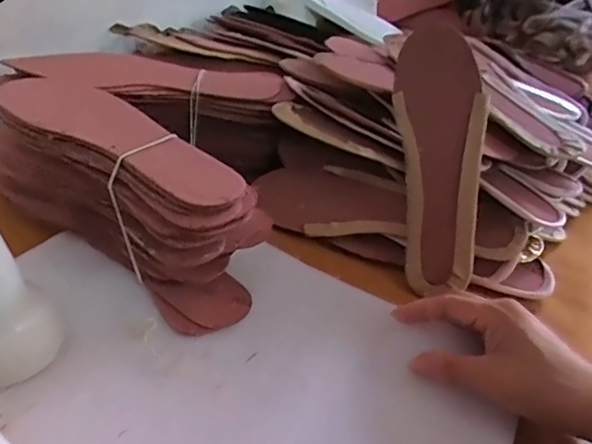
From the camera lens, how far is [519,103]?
469mm

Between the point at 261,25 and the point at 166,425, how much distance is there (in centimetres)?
52.5

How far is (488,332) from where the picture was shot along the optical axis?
1.114 feet

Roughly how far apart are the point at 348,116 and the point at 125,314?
257 millimetres

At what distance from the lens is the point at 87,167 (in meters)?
0.371

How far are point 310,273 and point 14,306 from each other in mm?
219

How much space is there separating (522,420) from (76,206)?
0.349 meters

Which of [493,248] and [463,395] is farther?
[493,248]

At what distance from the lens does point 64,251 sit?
42.3cm

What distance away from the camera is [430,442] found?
327 mm

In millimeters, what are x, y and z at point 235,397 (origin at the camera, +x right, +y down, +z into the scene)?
(-40, 115, 339)

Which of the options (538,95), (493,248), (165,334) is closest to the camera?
(165,334)

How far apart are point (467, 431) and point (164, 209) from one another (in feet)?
0.779

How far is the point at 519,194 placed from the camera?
43.4cm

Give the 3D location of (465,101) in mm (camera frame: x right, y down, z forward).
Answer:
(135, -96, 417)

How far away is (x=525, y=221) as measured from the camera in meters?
0.416

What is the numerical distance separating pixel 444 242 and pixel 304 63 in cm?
21.7

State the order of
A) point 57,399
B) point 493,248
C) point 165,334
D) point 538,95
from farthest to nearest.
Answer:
1. point 538,95
2. point 493,248
3. point 165,334
4. point 57,399

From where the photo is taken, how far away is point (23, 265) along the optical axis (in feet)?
1.341

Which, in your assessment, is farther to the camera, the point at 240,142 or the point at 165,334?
the point at 240,142

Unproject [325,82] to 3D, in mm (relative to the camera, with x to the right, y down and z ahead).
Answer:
(28, -132, 493)

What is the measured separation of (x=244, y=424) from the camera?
12.87 inches

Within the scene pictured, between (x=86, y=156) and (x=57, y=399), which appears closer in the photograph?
(x=57, y=399)
